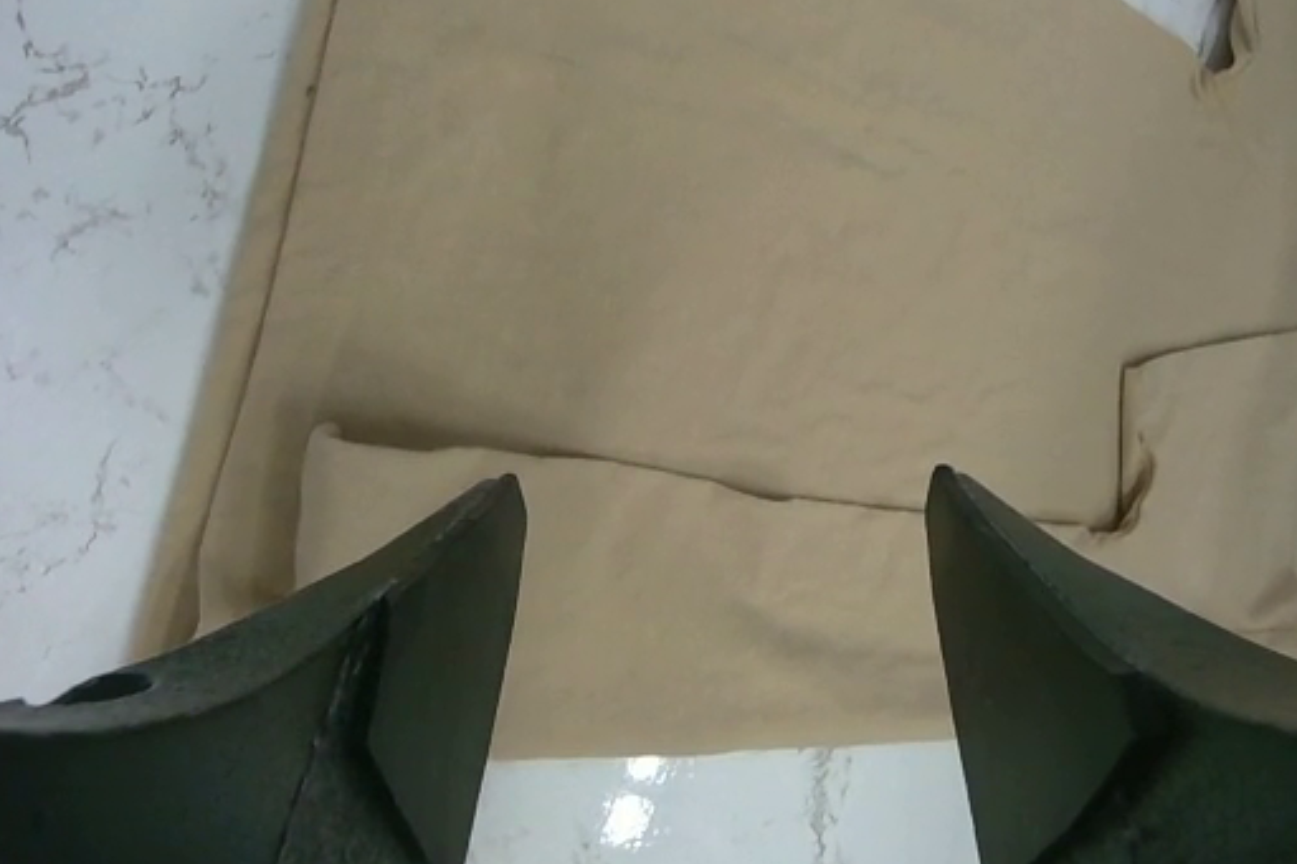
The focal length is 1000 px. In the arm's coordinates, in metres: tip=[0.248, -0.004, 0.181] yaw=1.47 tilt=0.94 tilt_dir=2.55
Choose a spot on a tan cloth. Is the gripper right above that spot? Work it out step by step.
Tan cloth: pixel (735, 163)
Where the gripper would land: (409, 388)
Error right in the image ~ 0.114 m
Error up in the image ~ 0.072 m
Image right, in the arm's axes = (cos(yaw), sin(yaw)) = (cos(1.47), sin(1.47)) = (0.101, 0.995)
Image up, in the arm's axes = (-sin(yaw), cos(yaw)) = (-0.995, 0.101)
Move = error right * image right + error up * image up = 0.114 * (0.101, 0.995) + 0.072 * (-0.995, 0.101) = (-0.060, 0.121) m
Goal = tip + move = (0.248, -0.004) + (-0.060, 0.121) = (0.188, 0.117) m
Distance to move = sqrt((-0.060)**2 + 0.121**2) = 0.135 m
Lined up (within 0.02 m)? 0.135 >= 0.02, so no
